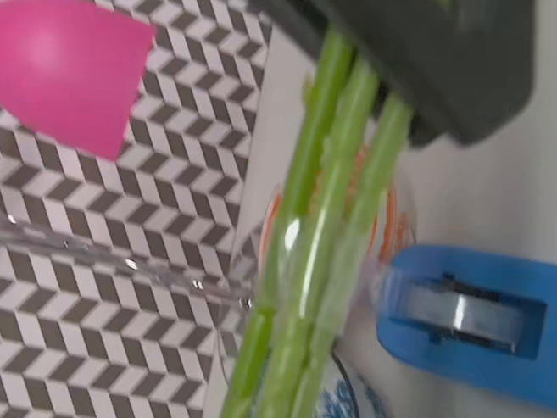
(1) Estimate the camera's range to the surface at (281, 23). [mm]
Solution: about 101 millimeters
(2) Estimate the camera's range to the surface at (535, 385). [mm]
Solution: about 235 millimeters
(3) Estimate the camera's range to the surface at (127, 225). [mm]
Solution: about 537 millimeters
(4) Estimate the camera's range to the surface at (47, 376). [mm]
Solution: about 484 millimeters
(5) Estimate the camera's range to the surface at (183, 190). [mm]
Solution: about 570 millimeters
